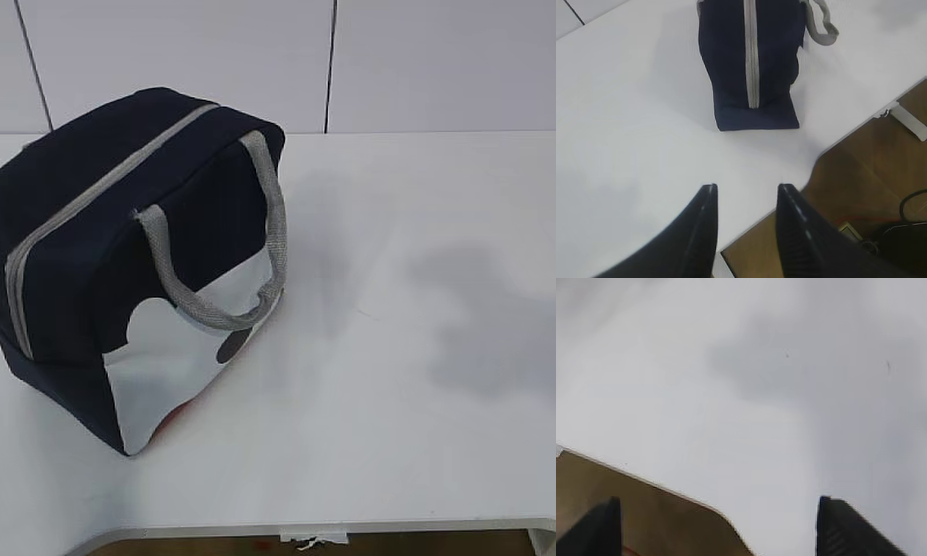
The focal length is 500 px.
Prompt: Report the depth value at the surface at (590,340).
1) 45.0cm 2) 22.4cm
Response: 1)

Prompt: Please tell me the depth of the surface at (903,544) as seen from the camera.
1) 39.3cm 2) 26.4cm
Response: 1)

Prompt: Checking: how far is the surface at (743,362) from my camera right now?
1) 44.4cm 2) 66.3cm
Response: 1)

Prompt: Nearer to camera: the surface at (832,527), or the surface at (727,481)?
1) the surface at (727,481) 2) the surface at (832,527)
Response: 2)

